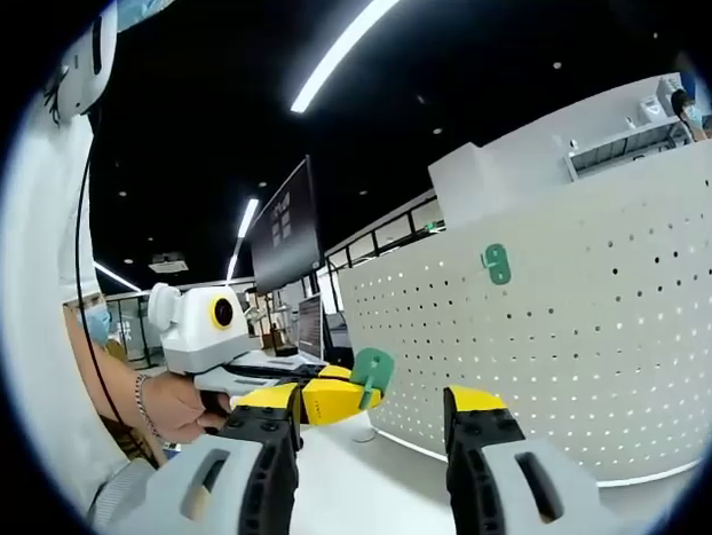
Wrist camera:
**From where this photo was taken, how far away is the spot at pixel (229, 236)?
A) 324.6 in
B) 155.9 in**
B) 155.9 in

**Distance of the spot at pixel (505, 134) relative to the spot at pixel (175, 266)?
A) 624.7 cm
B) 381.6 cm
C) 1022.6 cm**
A) 624.7 cm

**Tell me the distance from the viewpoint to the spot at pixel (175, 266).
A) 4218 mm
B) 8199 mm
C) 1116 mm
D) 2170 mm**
A) 4218 mm

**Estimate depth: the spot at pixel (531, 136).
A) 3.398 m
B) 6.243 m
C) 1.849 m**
C) 1.849 m

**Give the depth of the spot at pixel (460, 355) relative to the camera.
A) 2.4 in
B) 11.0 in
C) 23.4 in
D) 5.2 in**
B) 11.0 in

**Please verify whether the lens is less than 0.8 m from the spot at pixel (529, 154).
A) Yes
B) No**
B) No

